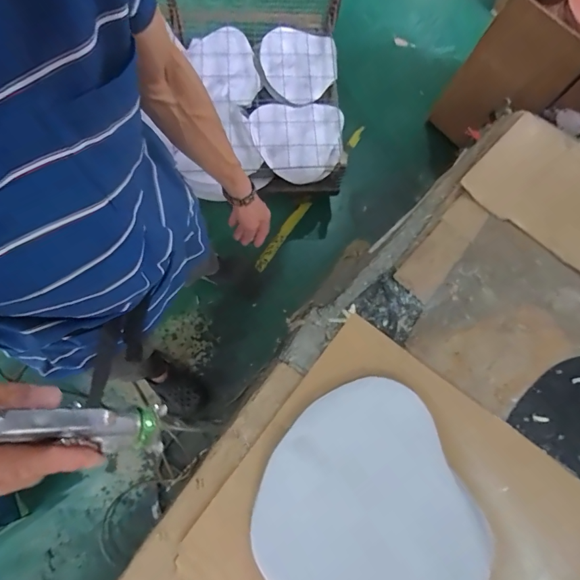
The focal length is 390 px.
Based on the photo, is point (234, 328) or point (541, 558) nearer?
point (541, 558)

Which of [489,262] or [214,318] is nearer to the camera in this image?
[489,262]

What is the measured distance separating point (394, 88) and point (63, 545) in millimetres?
2222

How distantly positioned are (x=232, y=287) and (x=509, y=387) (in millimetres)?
994

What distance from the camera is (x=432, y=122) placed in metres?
1.761

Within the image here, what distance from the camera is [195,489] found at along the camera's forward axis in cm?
64.1

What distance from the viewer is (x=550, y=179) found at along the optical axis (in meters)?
0.859

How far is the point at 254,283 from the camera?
150.0cm

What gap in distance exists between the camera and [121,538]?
1240mm

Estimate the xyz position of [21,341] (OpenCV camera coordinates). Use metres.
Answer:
(-0.296, 0.056, 0.429)

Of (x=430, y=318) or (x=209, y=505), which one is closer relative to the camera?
(x=209, y=505)

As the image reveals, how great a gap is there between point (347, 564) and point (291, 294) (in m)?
1.043

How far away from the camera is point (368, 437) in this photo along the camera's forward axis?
60.6 centimetres

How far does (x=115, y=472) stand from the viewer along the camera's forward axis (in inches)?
50.41

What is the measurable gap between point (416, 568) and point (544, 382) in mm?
395

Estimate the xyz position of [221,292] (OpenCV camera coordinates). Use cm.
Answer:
(-25.5, 0.9, 144.3)

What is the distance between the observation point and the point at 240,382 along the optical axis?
1.410 m

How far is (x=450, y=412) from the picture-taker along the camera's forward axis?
69.3 cm

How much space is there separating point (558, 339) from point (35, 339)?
829 millimetres

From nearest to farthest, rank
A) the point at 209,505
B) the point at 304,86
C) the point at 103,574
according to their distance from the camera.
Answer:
the point at 209,505 < the point at 103,574 < the point at 304,86

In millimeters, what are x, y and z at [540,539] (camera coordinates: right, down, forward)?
(412, 409, 639)

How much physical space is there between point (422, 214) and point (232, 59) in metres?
1.092

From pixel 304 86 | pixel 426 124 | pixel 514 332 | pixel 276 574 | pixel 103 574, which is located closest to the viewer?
pixel 276 574
